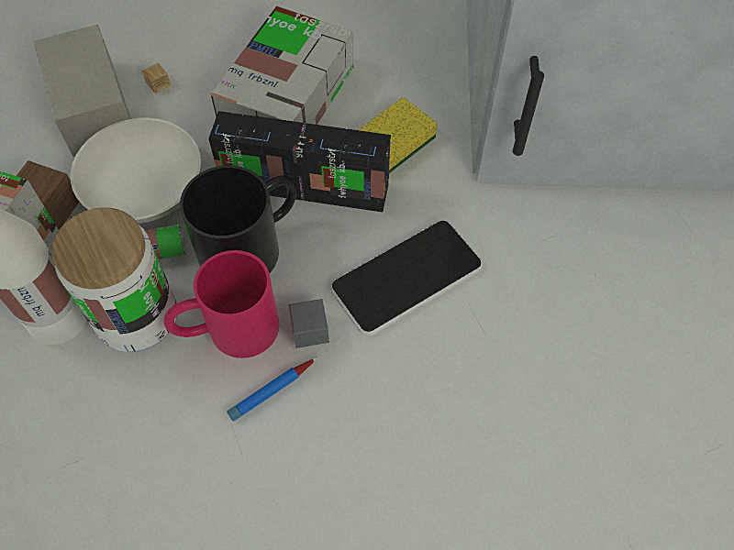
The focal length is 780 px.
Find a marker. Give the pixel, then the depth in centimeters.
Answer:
(268, 390), 75.1 centimeters

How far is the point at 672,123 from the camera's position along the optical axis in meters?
0.791

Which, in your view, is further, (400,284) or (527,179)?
(527,179)

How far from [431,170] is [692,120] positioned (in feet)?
0.916

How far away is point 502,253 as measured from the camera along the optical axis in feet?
2.766

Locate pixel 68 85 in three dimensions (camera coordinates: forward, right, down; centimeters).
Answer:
(87.6, -33.5, -21.3)

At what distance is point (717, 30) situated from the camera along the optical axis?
27.00 inches

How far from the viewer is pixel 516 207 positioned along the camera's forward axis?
0.873 metres

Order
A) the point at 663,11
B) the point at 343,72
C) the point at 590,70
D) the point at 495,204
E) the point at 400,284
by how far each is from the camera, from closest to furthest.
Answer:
the point at 663,11
the point at 590,70
the point at 400,284
the point at 495,204
the point at 343,72

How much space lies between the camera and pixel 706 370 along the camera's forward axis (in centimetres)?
77.5

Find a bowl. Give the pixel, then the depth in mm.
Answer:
(136, 168), 894 mm

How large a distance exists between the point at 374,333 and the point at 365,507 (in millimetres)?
173

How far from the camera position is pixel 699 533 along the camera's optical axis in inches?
27.41

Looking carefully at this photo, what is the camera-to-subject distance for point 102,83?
2.880 feet

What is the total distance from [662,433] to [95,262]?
1.784ft

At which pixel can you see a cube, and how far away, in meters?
(309,323), 0.762 meters

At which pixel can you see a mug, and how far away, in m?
(234,212), 0.845 m

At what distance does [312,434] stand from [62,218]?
14.57 inches

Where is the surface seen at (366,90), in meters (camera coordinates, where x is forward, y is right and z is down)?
(0.961, -0.001, -0.227)

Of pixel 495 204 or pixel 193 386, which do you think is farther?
pixel 495 204

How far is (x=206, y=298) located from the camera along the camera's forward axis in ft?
2.497
